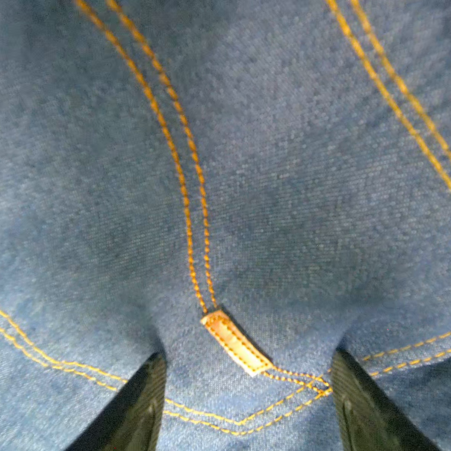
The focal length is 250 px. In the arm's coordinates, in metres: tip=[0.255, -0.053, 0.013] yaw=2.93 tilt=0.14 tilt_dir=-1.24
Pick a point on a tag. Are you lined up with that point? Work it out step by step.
Tag: at (235, 344)
Spot straight below the gripper: (243, 367)
Error right in the picture ~ -0.003 m
Error up in the picture ~ 0.011 m
Picture right, in the arm's axes = (cos(yaw), sin(yaw)) = (cos(2.93), sin(2.93)) = (-0.978, 0.210)
Picture up, in the arm's axes = (-sin(yaw), cos(yaw)) = (-0.210, -0.978)
Move = error right * picture right + error up * picture up = -0.003 * (-0.978, 0.210) + 0.011 * (-0.210, -0.978) = (0.001, -0.011) m
New position = tip + move = (0.255, -0.053) + (0.001, -0.011) = (0.256, -0.064) m
Length of the move = sqrt(0.001**2 + (-0.011)**2) = 0.011 m
Lined up (within 0.02 m)? 0.011 < 0.02, so yes
